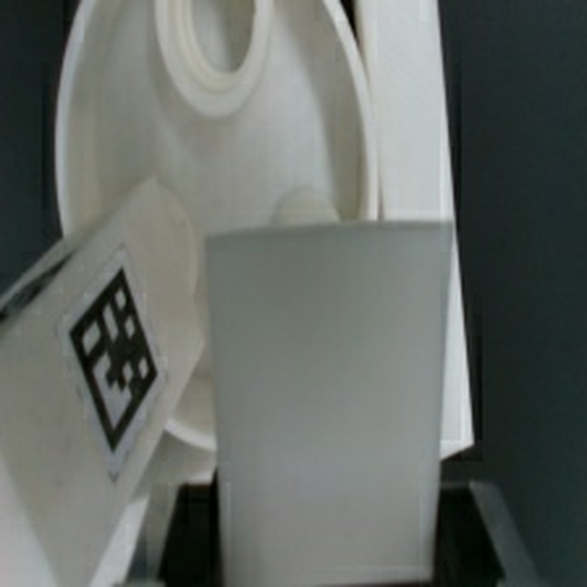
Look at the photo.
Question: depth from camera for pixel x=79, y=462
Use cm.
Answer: About 9.6 centimetres.

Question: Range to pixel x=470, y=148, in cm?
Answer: About 15.4 centimetres.

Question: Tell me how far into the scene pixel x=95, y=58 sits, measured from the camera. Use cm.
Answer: About 13.2 centimetres.

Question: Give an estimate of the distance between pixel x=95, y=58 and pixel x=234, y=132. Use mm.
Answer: About 45 millimetres.

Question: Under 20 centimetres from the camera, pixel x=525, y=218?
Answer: Yes.

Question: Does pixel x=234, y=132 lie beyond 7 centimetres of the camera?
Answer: Yes.

